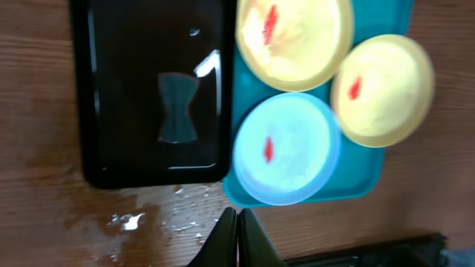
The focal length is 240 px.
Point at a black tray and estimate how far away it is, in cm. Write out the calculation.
Position in the image: (154, 44)
Edge pixels: (77, 94), (231, 94)
Size in the image = 231 - 77 = 154 px
Actual size: about 18.9 cm
Depth = focal length * actual size / size in the image = 240 * 18.9 / 154 = 29.5 cm
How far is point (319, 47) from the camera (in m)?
0.379
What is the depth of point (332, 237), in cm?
47.5
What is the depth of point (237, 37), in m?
0.326
